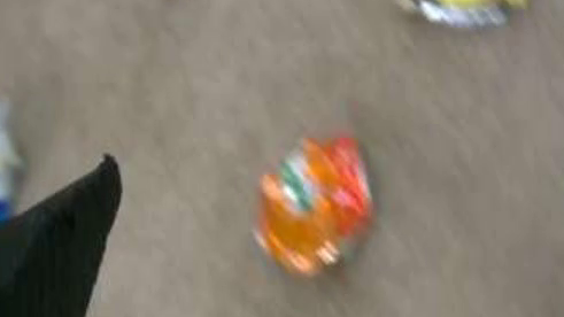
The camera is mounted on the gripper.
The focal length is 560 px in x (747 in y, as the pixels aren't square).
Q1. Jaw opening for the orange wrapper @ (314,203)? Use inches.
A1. 3.5 inches

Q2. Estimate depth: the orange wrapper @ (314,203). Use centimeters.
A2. 43.1 centimeters

